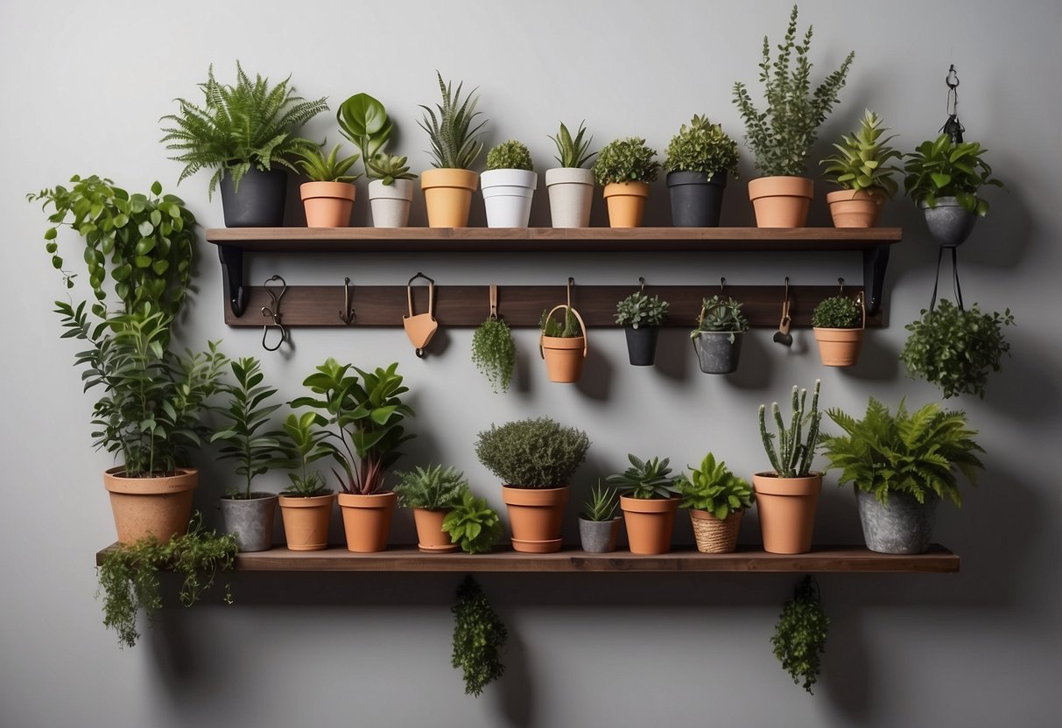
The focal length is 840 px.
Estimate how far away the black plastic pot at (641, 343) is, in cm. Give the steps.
Opposite edges: (644, 326), (643, 366)
Actual span ≈ 10.0 cm
Apparent span = √((644 - 643)² + (366 - 326)²) = 40 px
Distance = focal length × actual span / apparent span = 840 × 10.0 / 40 = 210.0 cm
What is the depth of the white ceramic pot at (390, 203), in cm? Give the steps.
Opposite edges: (396, 179), (395, 228)
Actual span ≈ 12.1 cm
Apparent span = √((396 - 395)² + (228 - 179)²) = 49 px
Distance = focal length × actual span / apparent span = 840 × 12.1 / 49 = 207.4 cm
